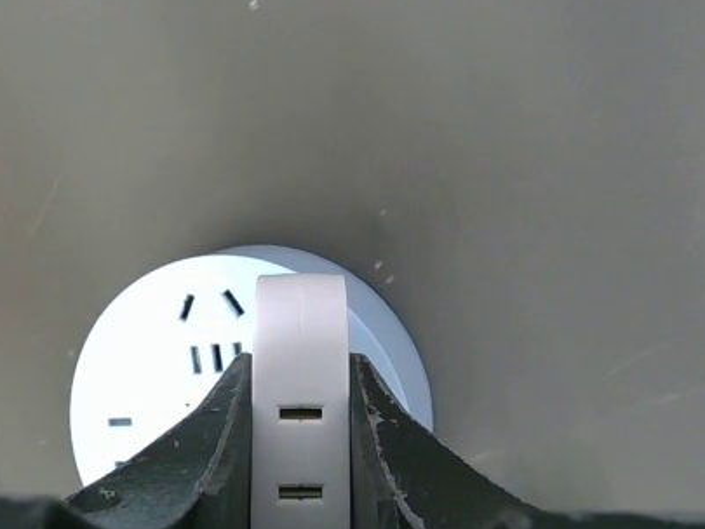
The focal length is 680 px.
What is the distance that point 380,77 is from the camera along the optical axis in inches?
7.39

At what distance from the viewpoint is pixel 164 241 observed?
0.21 metres

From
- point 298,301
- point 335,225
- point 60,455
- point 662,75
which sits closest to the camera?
point 298,301

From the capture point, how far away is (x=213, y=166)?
20.2 centimetres

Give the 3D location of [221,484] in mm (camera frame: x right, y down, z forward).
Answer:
(-17, 28, 86)

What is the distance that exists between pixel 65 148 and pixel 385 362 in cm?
12.5

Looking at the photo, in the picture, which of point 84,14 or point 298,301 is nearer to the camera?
point 298,301

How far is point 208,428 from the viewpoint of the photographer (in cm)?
9.9

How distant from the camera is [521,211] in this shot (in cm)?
18.2

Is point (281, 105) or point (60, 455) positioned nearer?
point (281, 105)

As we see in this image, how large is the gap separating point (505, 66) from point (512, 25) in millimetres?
11

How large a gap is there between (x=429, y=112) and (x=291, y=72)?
0.134 feet

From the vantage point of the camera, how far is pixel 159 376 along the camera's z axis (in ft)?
0.62

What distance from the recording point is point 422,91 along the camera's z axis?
185 millimetres

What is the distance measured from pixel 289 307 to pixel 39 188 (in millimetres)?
135

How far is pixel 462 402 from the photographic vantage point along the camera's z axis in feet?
0.62

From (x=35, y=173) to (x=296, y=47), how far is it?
0.315 feet

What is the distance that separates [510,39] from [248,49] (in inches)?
2.88

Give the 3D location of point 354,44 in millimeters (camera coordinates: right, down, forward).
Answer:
(0, -60, 189)

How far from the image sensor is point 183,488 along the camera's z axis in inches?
3.09

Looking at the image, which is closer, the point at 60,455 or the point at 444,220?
the point at 444,220

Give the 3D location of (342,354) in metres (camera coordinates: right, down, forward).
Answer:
(-0.002, 0.016, 0.122)

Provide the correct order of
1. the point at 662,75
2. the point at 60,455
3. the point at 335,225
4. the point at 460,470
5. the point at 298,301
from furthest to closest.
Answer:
the point at 60,455 → the point at 335,225 → the point at 662,75 → the point at 298,301 → the point at 460,470
